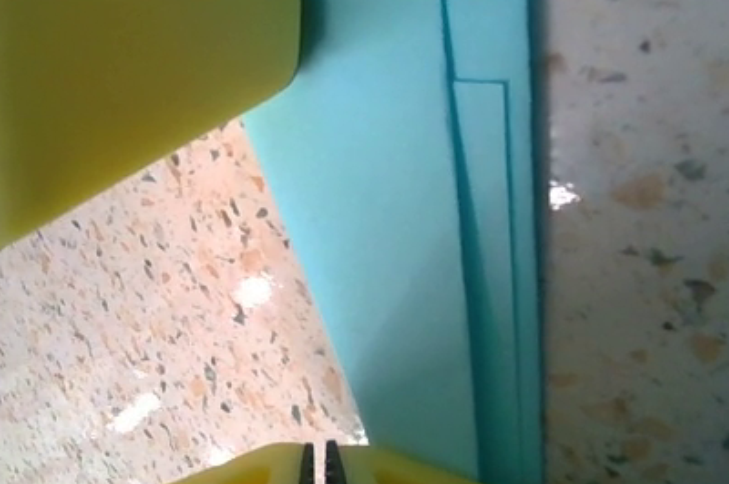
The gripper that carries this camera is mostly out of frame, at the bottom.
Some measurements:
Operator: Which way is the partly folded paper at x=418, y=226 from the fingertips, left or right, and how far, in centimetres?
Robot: 1.0 centimetres to the right
